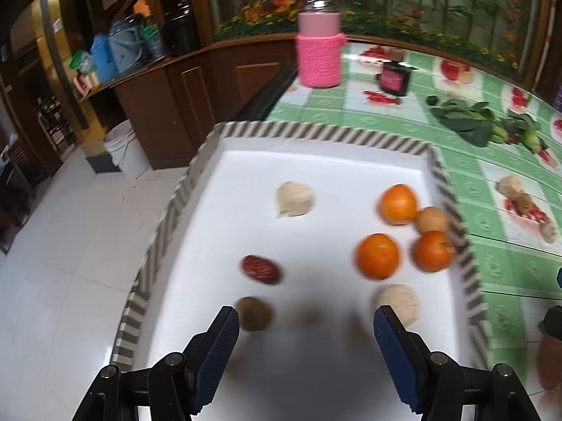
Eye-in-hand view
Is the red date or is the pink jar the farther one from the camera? pink jar
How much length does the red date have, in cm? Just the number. 3.0
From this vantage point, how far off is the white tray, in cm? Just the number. 23.0
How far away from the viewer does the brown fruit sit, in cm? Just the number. 14.1
